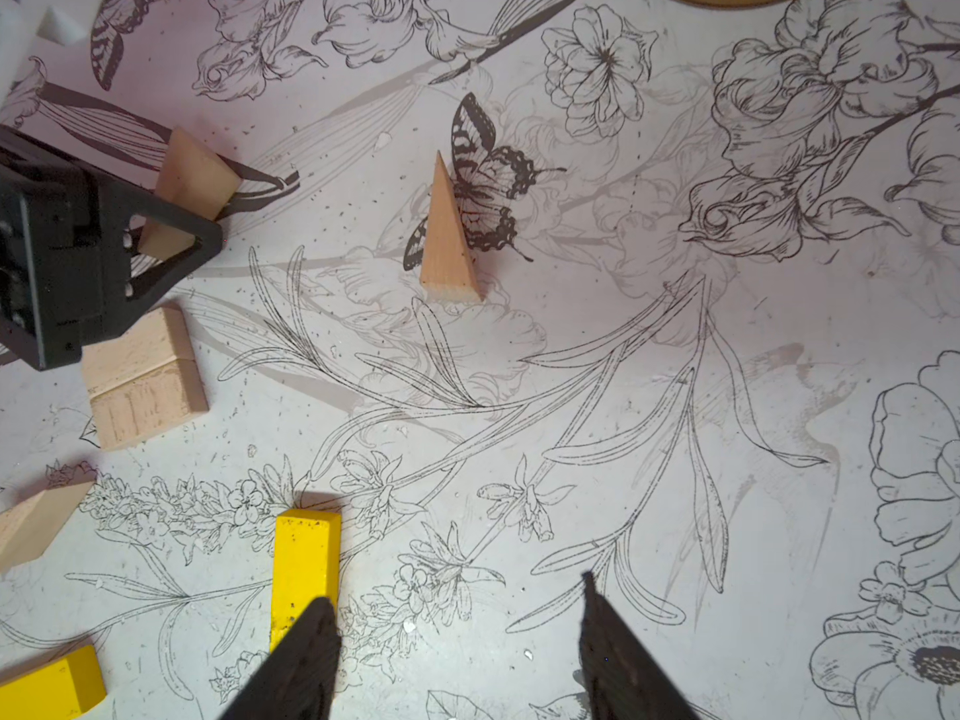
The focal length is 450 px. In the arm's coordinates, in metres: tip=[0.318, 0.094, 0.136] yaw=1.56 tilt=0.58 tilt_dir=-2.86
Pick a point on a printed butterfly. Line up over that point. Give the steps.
Printed butterfly: at (495, 174)
Where the gripper would land: (509, 504)
Gap right in the picture ≈ -0.006 m
Gap up in the picture ≈ 0.157 m
Picture right, in the arm's axes = (cos(yaw), sin(yaw)) = (cos(1.56), sin(1.56)) = (0.011, 1.000)
Picture up, in the arm's axes = (-sin(yaw), cos(yaw)) = (-1.000, 0.011)
Move = gap right × picture right + gap up × picture up = -0.006 × (0.011, 1.000) + 0.157 × (-1.000, 0.011) = (-0.157, -0.004) m
Goal = tip + move = (0.318, 0.094) + (-0.157, -0.004) = (0.161, 0.090) m
Distance to move = √((-0.157)² + (-0.004)²) = 0.157 m
Already lined up (within 0.02 m)? 0.157 ≥ 0.02, so no
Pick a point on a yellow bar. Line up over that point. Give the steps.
Yellow bar: at (54, 693)
Where the gripper would land: (509, 504)
Gap right in the picture ≈ -0.249 m
Gap up in the picture ≈ -0.103 m
Picture right, in the arm's axes = (cos(yaw), sin(yaw)) = (cos(1.56), sin(1.56)) = (0.011, 1.000)
Picture up, in the arm's axes = (-sin(yaw), cos(yaw)) = (-1.000, 0.011)
Move = gap right × picture right + gap up × picture up = -0.249 × (0.011, 1.000) + (-0.103) × (-1.000, 0.011) = (0.100, -0.250) m
Goal = tip + move = (0.318, 0.094) + (0.100, -0.250) = (0.418, -0.156) m
Distance to move = √(0.100² + (-0.250)²) = 0.269 m
Already lined up (within 0.02 m)? 0.269 ≥ 0.02, so no
